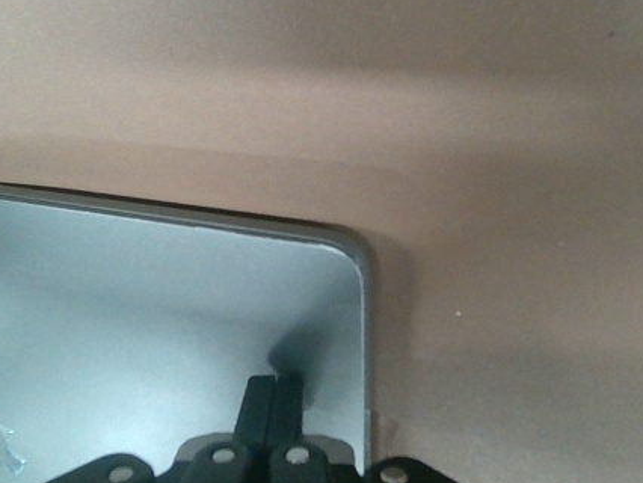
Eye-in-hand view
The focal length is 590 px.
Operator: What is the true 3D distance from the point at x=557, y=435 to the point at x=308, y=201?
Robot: Approx. 8.9 cm.
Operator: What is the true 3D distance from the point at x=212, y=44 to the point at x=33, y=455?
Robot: Approx. 18.2 cm.
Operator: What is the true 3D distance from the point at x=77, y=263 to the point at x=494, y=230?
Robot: Approx. 11.8 cm.
